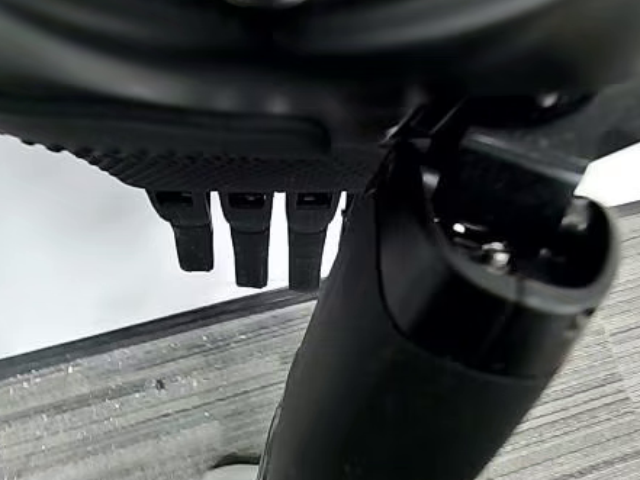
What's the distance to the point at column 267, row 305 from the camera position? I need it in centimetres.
Looks like 56.7 centimetres.
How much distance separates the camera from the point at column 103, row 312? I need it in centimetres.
Approximately 49.5 centimetres.
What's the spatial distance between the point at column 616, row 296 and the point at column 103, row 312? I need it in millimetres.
They're about 693 millimetres apart.
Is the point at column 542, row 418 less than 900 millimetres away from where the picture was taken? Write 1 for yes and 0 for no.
1
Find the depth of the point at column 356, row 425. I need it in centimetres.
I'd say 6.8 centimetres.
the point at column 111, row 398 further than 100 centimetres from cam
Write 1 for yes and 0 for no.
0
